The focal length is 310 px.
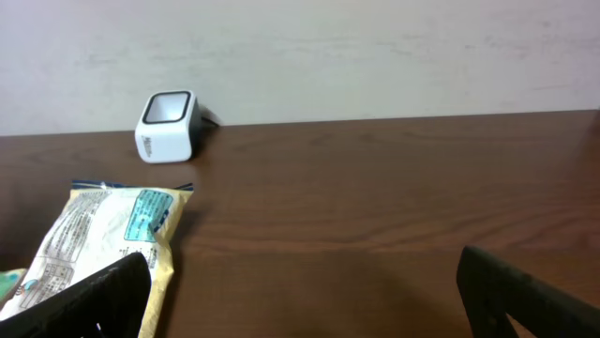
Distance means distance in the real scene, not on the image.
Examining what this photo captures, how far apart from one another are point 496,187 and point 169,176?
0.463 metres

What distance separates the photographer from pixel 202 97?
59.4 cm

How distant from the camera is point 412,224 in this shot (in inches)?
13.49

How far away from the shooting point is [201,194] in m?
0.422

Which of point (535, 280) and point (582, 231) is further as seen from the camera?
point (582, 231)

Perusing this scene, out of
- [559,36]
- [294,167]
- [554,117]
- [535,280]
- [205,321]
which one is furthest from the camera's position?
[554,117]

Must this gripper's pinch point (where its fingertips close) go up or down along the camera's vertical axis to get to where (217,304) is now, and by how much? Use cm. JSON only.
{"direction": "down", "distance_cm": 8.8}

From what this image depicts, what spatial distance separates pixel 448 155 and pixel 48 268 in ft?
1.640

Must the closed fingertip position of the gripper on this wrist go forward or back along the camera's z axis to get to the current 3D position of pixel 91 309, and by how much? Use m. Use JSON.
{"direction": "back", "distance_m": 0.027}

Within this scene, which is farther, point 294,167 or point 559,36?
point 559,36

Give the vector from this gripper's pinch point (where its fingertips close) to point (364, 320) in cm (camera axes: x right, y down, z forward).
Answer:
(5.5, 9.1, 15.5)

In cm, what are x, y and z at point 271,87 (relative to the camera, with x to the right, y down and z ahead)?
(-4.9, -15.2, 57.9)

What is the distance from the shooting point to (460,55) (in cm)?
53.8

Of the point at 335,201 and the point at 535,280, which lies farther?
the point at 335,201

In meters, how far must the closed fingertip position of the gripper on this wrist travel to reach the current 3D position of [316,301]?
0.193

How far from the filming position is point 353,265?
0.300 m

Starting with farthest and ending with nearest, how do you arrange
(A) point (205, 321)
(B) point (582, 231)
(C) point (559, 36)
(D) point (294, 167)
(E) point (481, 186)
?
(C) point (559, 36) > (D) point (294, 167) > (E) point (481, 186) > (B) point (582, 231) > (A) point (205, 321)

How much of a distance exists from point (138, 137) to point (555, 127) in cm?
70.2

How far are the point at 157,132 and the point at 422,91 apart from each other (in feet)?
1.558

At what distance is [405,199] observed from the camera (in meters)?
0.382

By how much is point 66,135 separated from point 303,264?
2.024 feet

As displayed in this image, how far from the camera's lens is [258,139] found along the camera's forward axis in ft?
1.832

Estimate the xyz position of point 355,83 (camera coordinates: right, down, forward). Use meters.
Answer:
(0.110, -0.158, 0.569)

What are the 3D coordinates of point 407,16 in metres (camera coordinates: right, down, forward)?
(0.185, -0.255, 0.509)

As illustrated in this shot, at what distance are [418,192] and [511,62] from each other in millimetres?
351

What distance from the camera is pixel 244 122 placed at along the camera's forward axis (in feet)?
2.029

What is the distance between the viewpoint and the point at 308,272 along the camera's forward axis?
0.295 metres
